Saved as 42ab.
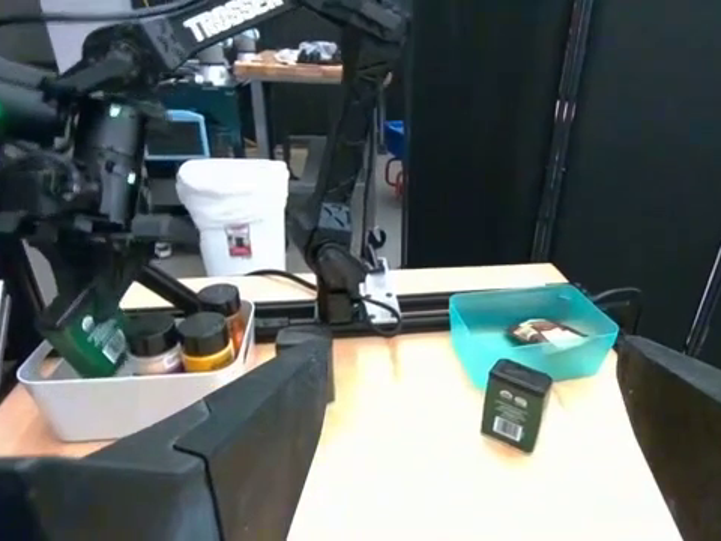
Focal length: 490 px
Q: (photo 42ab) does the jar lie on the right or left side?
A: left
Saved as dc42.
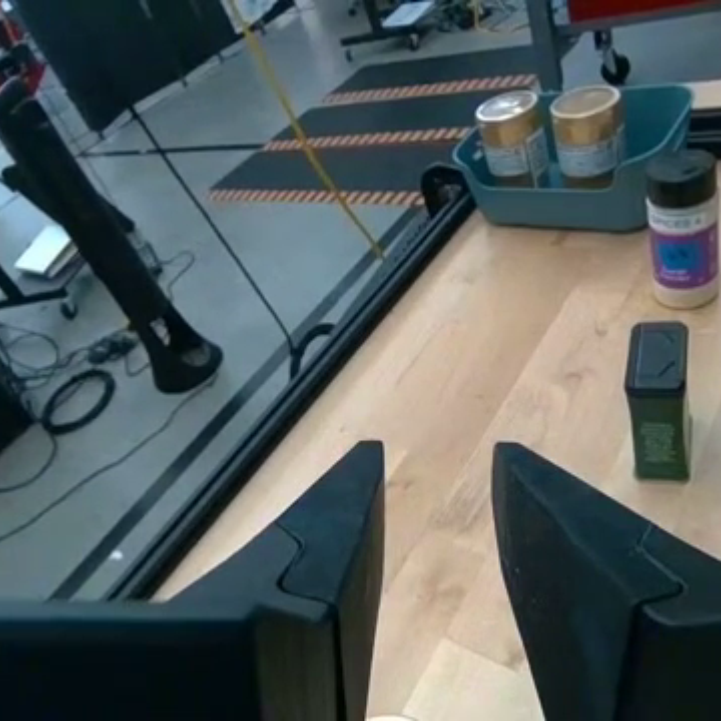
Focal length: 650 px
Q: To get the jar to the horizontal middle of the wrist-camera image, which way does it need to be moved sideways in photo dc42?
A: left
